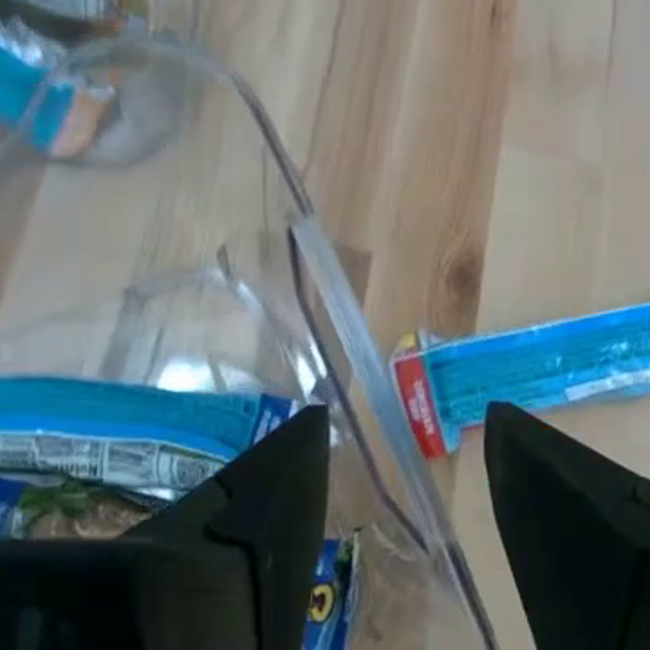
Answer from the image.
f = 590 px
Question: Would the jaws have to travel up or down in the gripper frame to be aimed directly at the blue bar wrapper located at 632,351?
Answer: Down

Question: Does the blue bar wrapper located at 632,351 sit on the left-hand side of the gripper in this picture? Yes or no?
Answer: No

